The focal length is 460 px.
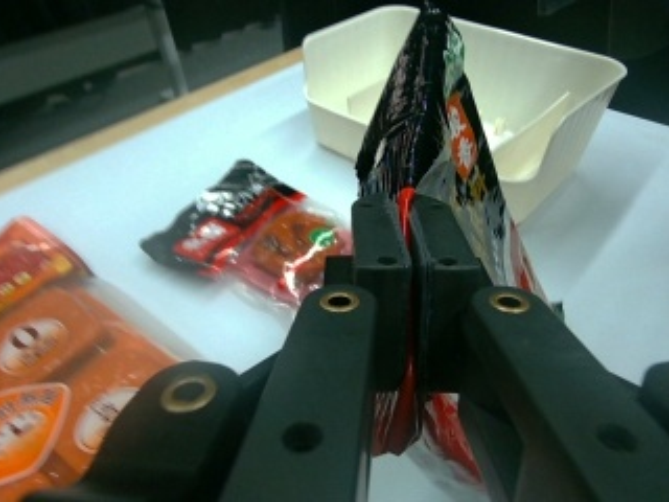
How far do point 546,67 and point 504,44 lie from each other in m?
0.043

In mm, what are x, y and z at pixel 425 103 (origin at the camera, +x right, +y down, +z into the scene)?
(28, -45, 135)

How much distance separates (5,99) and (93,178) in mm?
1461

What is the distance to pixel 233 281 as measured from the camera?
0.319m

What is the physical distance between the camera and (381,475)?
8.69 inches

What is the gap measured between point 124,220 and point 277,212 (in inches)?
5.06

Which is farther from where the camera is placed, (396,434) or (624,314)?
(624,314)

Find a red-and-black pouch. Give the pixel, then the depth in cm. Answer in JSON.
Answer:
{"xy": [437, 137], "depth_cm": 14.0}

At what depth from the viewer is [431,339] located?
0.274 ft

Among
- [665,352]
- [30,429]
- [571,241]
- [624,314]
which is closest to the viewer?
[30,429]

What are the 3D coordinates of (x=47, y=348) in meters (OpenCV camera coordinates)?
(-0.160, 0.054, 0.265)

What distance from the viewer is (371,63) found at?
451mm

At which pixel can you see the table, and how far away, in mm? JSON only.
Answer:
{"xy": [644, 220], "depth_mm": 336}

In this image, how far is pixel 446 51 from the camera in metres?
0.138

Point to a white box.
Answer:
[575, 95]

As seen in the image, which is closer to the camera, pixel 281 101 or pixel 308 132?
pixel 308 132

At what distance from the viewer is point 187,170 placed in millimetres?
423

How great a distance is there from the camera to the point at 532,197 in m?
0.311

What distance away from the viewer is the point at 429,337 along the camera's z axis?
0.083 meters

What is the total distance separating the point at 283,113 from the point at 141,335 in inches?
11.56
